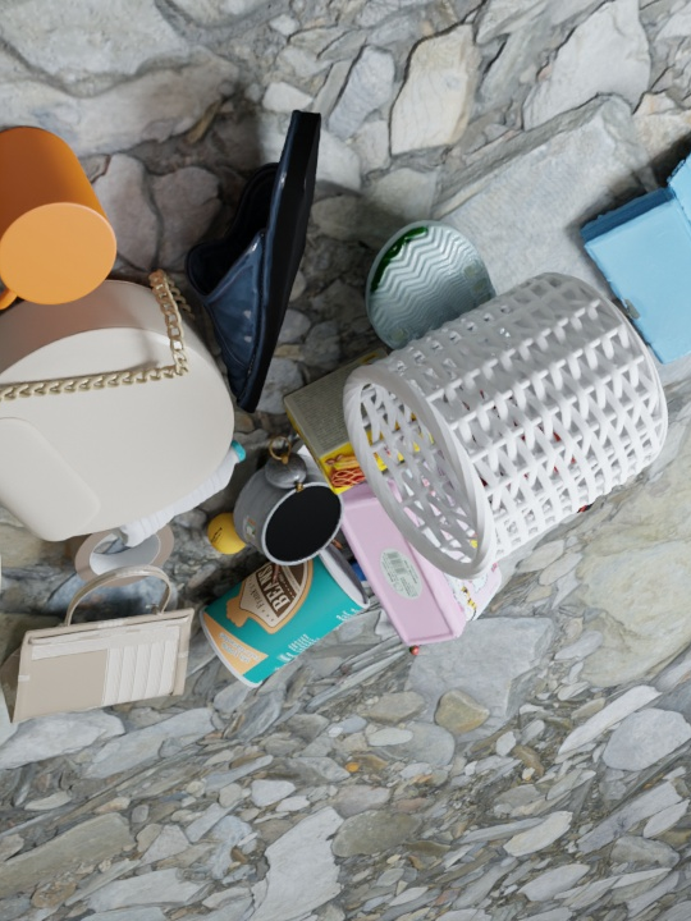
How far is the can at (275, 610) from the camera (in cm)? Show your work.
Opposite edges: (217, 656), (351, 560)
Actual size across the view: about 16.9 cm
Size in the image = sqrt((351 - 217)^2 + (656 - 560)^2) = 165 px
Focal length: about 1170 px
Depth = focal length * actual size / size in the image = 1170 * 16.9 / 165 = 119.8 cm
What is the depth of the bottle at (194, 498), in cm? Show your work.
Opposite edges: (123, 544), (245, 451)
Actual size across the view: about 13.7 cm
Size in the image = sqrt((245 - 123)^2 + (544 - 451)^2) = 153 px
Depth = focal length * actual size / size in the image = 1170 * 13.7 / 153 = 104.8 cm
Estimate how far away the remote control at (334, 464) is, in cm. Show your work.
Opposite edges: (305, 444), (350, 488)
Actual size across the view: about 6.2 cm
Size in the image = sqrt((350 - 305)^2 + (488 - 444)^2) = 63 px
Depth = focal length * actual size / size in the image = 1170 * 6.2 / 63 = 115.1 cm
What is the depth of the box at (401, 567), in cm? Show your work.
Opposite edges: (341, 497), (496, 594)
Actual size across the view: about 18.7 cm
Size in the image = sqrt((496 - 341)^2 + (594 - 497)^2) = 183 px
Depth = focal length * actual size / size in the image = 1170 * 18.7 / 183 = 119.6 cm
